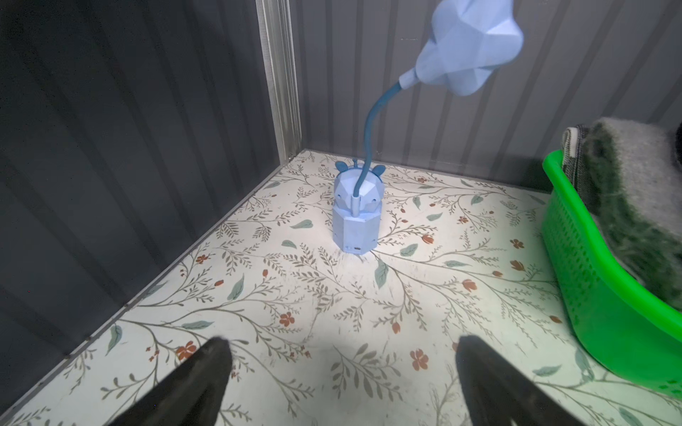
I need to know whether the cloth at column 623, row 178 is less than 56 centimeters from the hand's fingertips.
yes
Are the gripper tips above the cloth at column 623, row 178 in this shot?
no
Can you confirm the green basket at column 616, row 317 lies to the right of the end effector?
yes
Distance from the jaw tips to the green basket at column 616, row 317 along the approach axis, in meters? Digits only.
0.062
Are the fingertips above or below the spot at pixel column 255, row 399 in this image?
above
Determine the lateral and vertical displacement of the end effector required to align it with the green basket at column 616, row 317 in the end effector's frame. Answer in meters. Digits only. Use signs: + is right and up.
[0.205, -0.057]
